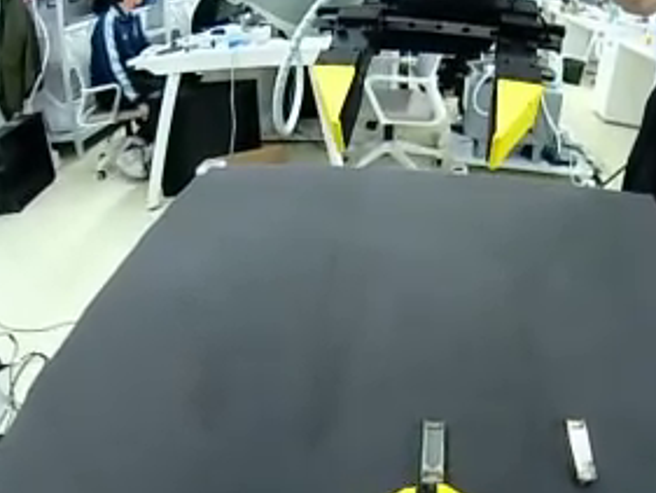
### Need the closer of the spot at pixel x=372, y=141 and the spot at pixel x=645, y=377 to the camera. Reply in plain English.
the spot at pixel x=645, y=377

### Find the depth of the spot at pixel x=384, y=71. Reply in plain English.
The depth is 90.3 inches.

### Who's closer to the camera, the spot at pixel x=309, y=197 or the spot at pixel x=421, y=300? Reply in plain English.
The spot at pixel x=421, y=300, it seems.

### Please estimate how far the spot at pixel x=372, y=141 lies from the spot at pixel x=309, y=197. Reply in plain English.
Around 77.4 inches, point to point.

